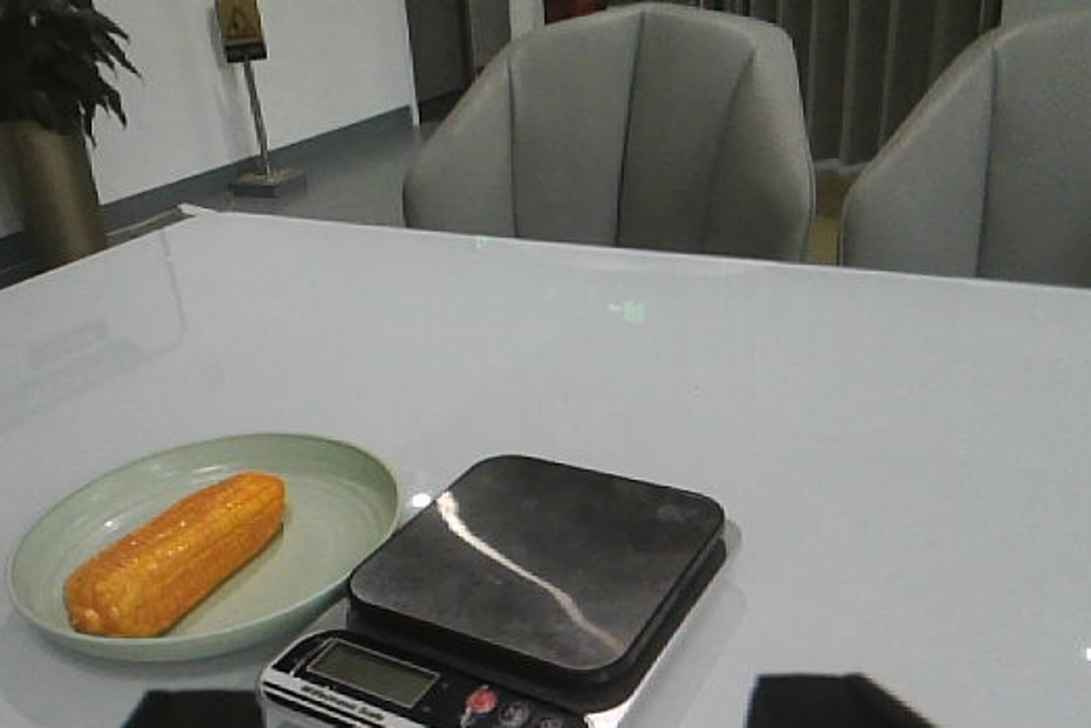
1. Guess the length of the corn at (138, 585). Answer in a sentence.
Measured along its longest side, the corn at (138, 585) is about 12.7 cm.
2. How wide does the corn at (138, 585) measure? Answer in a sentence.
A grasp on the corn at (138, 585) requires a jaw opening of about 4.6 cm.
3. Between the scale at (485, 656) and the corn at (138, 585), how far is it? Answer in a sentence.
In the real scene, the corn at (138, 585) and the scale at (485, 656) are separated by 16.6 cm, point to point.
